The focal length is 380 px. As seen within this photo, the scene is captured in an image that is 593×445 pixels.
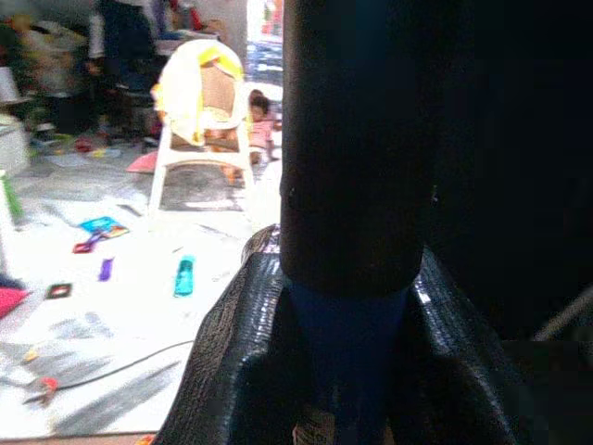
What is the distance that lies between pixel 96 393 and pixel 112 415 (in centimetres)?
8.9

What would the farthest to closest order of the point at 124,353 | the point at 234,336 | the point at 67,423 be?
the point at 124,353
the point at 67,423
the point at 234,336

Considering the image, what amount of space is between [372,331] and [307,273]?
0.048 ft

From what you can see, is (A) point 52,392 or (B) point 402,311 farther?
(A) point 52,392

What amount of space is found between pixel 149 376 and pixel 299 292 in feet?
3.872

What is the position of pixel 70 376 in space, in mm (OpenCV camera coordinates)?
(-626, 440, 1046)

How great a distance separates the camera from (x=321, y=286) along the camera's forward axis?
0.060m

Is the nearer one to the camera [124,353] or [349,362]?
[349,362]

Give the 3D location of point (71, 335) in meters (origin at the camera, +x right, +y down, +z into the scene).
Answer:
(-0.703, 0.365, 1.177)

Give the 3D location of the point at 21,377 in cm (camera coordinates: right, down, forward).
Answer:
(-74.7, 43.3, 102.9)

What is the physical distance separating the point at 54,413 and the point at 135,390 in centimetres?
18.7

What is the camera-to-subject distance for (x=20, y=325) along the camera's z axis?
118.9 cm

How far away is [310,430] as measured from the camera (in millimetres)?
71

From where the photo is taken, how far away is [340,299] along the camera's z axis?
0.060 metres

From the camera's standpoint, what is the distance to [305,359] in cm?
6.4

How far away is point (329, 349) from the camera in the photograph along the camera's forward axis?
0.063m

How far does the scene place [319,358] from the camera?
0.210ft

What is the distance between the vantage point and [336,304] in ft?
0.199

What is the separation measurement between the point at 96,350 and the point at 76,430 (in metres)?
0.253

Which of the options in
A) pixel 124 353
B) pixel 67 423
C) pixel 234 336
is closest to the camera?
pixel 234 336

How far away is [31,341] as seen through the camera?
1139mm
